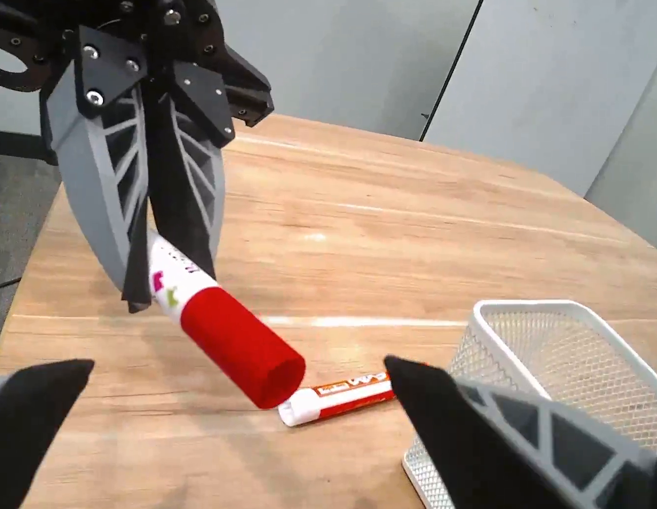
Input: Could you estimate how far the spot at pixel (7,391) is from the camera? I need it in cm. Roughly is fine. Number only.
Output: 8
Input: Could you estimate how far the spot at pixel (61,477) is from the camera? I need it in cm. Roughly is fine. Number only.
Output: 20
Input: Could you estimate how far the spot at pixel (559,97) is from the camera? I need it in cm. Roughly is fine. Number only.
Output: 237
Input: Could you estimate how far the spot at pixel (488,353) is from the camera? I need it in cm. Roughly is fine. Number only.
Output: 22
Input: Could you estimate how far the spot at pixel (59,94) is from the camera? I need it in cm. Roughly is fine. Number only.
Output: 15
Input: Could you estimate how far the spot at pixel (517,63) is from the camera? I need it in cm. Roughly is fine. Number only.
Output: 217
